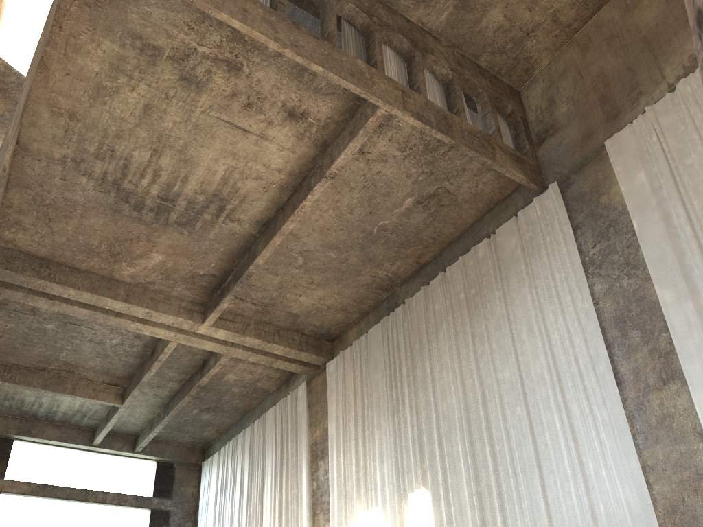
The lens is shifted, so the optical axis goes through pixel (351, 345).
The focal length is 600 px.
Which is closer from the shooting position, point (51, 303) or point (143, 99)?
point (143, 99)

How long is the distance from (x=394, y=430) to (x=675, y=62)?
319 inches

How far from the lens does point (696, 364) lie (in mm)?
7620

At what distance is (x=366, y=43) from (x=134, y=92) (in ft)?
12.6

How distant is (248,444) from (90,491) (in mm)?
5917

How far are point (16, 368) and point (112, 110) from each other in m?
9.93

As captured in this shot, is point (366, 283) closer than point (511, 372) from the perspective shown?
No

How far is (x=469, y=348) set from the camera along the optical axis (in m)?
11.3

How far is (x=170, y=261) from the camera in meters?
13.0

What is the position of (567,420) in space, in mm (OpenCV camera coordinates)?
(3223, 1134, 9007)

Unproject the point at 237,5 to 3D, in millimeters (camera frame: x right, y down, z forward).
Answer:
(-1524, -4524, 8042)

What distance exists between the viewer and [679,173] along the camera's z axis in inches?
334

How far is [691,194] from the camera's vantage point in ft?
27.1

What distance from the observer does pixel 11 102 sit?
542 cm

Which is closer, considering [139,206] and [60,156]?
[60,156]

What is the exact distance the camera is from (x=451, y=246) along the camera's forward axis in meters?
12.9

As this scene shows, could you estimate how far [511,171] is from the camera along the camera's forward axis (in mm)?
10419

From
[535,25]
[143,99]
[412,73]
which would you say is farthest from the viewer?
[535,25]

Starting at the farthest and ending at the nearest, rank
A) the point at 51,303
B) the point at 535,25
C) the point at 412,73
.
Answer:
the point at 51,303
the point at 535,25
the point at 412,73

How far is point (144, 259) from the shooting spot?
42.5ft

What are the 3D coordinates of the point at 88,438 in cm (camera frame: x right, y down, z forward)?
(-899, 321, 2065)

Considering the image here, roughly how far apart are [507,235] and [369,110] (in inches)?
140

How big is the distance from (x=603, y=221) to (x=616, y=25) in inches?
146
